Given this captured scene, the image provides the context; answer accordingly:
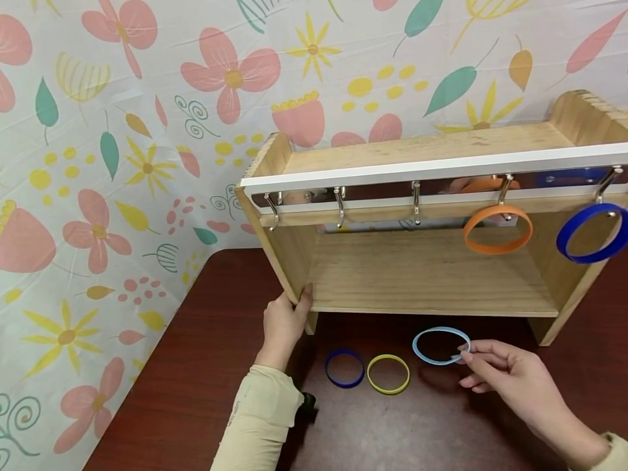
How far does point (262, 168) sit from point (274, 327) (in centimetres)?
27.0

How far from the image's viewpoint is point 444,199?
0.330 m

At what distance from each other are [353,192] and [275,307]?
31.9 centimetres

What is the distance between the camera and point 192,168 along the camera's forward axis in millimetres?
643

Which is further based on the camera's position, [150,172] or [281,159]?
[150,172]

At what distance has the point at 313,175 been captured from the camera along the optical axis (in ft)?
1.053

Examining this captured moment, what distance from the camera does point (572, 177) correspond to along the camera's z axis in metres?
0.305

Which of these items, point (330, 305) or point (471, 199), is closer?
point (471, 199)

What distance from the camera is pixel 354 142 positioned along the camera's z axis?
515mm

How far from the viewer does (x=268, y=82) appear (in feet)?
1.550

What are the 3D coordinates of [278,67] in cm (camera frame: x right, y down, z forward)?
(-5.1, -27.3, 45.4)

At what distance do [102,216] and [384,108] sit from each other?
0.519m

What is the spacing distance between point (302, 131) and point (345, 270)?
11.01 inches

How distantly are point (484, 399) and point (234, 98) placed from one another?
628mm

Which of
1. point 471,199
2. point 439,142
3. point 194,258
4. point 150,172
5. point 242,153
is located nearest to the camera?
point 471,199

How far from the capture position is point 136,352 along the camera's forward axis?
59.5 centimetres

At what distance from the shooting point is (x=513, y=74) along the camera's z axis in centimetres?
41.1

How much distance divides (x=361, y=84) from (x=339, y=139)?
0.321 feet

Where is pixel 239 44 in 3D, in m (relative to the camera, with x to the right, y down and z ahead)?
(-0.104, -0.296, 0.433)

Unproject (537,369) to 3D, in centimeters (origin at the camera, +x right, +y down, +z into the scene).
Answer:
(25.5, 16.9, 35.5)

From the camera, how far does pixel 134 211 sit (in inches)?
24.19

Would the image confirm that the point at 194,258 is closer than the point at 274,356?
No

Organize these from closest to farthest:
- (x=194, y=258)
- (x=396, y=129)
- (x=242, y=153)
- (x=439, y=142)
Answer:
1. (x=439, y=142)
2. (x=396, y=129)
3. (x=242, y=153)
4. (x=194, y=258)
